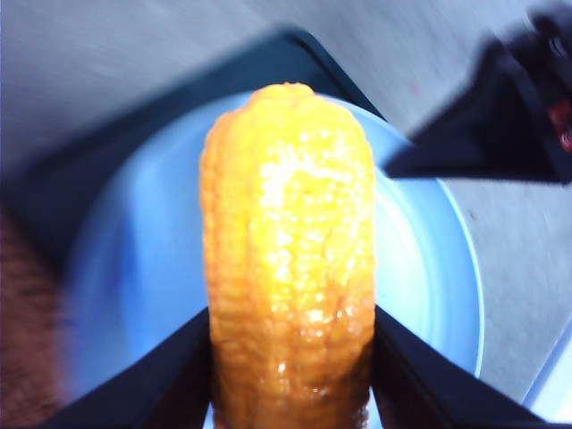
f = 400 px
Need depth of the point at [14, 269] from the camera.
9.1 in
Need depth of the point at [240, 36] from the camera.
14.5 in
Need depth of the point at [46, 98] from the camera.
11.7 in
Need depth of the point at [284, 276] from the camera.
3.2 in
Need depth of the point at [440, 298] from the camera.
12.7 in
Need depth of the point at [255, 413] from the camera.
3.2 in
